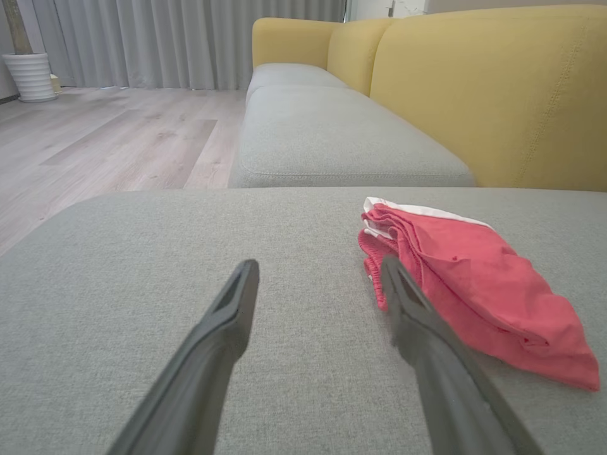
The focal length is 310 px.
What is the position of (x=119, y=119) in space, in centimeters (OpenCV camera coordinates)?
(-131.2, -77.2, 226.8)

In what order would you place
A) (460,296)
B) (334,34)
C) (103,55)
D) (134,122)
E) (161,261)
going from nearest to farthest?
(460,296), (161,261), (134,122), (334,34), (103,55)

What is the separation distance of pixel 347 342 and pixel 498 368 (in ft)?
0.37

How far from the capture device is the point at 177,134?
201.1cm

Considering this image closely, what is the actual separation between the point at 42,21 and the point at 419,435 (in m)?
4.48

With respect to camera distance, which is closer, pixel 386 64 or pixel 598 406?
pixel 598 406

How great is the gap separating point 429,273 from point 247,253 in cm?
18.7

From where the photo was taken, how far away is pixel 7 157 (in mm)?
1567

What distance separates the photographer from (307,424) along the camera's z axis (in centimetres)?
18.6

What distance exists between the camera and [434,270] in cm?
19.6

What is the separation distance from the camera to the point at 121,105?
2665 mm

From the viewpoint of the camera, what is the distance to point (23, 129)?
1.98 m

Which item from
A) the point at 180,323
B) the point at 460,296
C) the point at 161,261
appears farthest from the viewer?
the point at 161,261

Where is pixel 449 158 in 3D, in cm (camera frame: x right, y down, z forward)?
(35.1, -16.5, 72.9)

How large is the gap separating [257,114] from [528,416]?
1.00 meters

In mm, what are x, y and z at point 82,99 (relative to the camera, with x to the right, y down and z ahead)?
(-1985, -1153, 2841)

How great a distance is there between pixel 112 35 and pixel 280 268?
400.8cm

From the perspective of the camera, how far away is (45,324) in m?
0.25

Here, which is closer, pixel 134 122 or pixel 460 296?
pixel 460 296

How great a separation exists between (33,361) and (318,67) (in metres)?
2.72

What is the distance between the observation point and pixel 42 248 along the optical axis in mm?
345

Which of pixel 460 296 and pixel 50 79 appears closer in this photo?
pixel 460 296

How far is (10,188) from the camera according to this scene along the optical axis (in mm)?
1287
